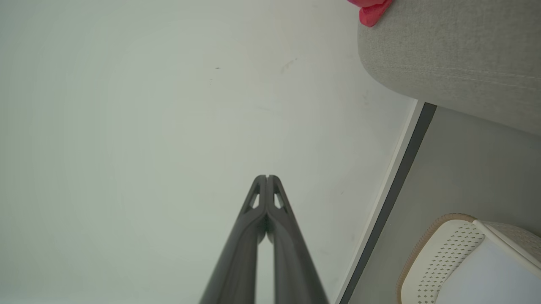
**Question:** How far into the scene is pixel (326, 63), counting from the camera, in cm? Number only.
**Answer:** 50

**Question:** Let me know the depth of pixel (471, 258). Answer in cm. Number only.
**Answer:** 40

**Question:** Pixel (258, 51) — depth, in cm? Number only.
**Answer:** 48

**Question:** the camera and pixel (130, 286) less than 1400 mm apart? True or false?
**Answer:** True.

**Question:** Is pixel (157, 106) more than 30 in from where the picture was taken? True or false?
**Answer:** False.

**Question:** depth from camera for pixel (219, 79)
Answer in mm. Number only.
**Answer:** 500

